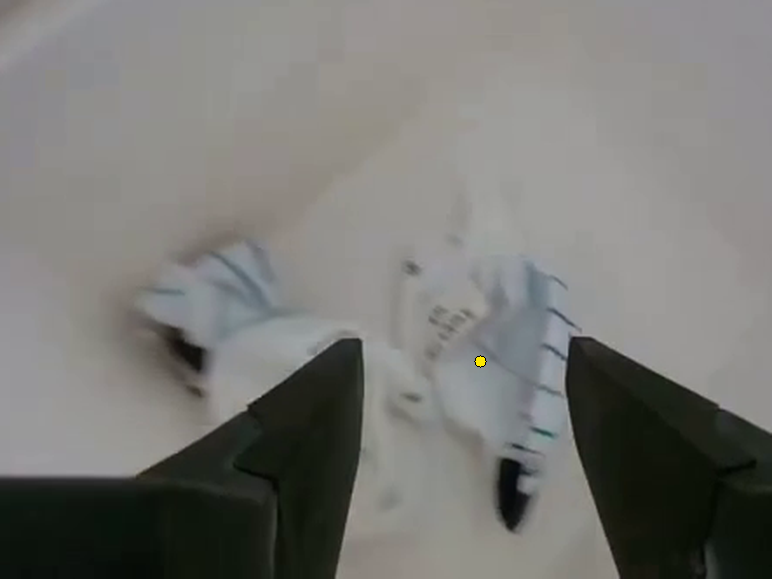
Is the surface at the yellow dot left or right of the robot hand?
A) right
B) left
A
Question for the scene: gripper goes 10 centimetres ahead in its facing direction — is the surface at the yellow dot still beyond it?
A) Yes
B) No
A
